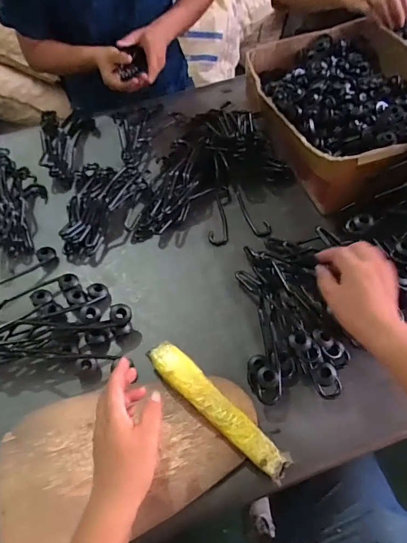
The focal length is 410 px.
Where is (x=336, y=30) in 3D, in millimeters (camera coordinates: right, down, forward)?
(291, -526, 919)

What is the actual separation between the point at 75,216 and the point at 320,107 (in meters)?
0.487

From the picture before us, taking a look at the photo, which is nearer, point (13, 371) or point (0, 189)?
point (13, 371)

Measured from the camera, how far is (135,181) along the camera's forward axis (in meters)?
0.812

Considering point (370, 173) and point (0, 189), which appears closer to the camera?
point (370, 173)

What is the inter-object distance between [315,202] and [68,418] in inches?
22.52

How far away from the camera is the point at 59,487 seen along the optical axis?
515 mm

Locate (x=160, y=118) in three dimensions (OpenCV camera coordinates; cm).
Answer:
(-10.4, -37.2, 101.5)

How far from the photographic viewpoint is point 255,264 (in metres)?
0.704

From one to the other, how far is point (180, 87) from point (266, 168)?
482 millimetres

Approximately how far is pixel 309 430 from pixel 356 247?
0.885 feet

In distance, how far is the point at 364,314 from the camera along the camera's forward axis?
47.3cm

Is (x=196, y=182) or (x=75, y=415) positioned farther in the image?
(x=196, y=182)

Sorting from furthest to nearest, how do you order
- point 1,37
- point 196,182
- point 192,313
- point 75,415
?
point 1,37 > point 196,182 > point 192,313 > point 75,415

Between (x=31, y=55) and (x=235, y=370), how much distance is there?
89.5 centimetres

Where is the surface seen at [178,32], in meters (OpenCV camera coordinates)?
(-0.063, -0.588, 1.037)

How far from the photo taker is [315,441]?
1.873ft

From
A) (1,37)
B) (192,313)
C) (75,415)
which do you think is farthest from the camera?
(1,37)

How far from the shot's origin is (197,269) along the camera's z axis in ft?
2.423

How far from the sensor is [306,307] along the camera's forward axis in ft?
2.039

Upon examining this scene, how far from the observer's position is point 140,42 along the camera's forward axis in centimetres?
93.4

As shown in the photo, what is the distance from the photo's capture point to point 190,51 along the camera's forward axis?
1.647m

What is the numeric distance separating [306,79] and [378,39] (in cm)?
22.6
